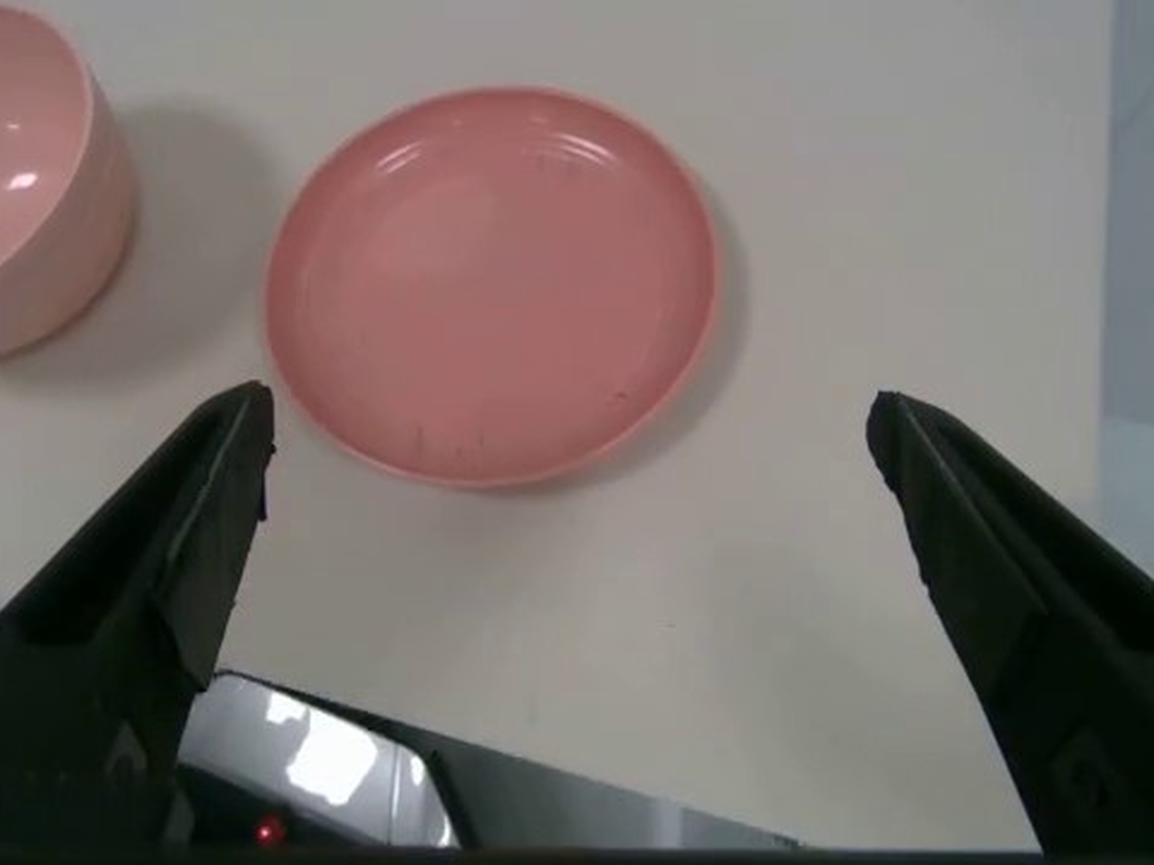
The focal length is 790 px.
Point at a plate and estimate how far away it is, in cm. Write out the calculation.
Position in the image: (489, 279)
Edges: (265, 287), (720, 287)
Apparent size = 720 - 265 = 455 px
True size ~ 18.0 cm
Distance from the camera = focal length * true size / apparent size = 790 * 18.0 / 455 = 31.3 cm
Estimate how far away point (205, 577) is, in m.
0.098
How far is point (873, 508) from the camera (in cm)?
27.5
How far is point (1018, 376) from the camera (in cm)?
28.9
